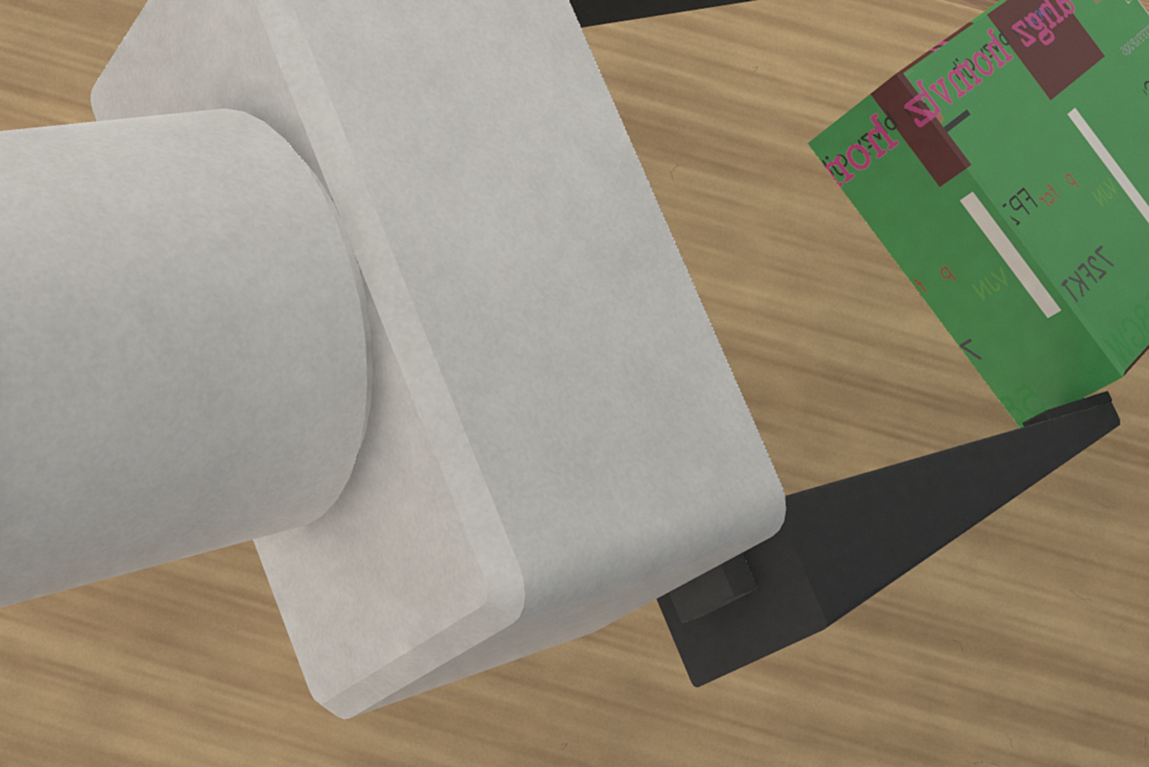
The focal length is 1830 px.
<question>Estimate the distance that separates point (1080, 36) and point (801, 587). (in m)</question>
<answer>0.16 metres</answer>
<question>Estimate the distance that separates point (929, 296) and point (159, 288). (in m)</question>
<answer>0.18 metres</answer>
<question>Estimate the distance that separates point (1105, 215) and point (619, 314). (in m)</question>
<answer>0.14 metres</answer>
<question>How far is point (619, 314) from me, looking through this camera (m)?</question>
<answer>0.25 metres</answer>
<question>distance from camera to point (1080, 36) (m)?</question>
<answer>0.37 metres</answer>
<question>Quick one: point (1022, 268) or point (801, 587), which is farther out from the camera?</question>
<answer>point (1022, 268)</answer>
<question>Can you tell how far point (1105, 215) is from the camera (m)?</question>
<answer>0.35 metres</answer>
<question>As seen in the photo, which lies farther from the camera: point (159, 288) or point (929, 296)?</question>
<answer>point (929, 296)</answer>
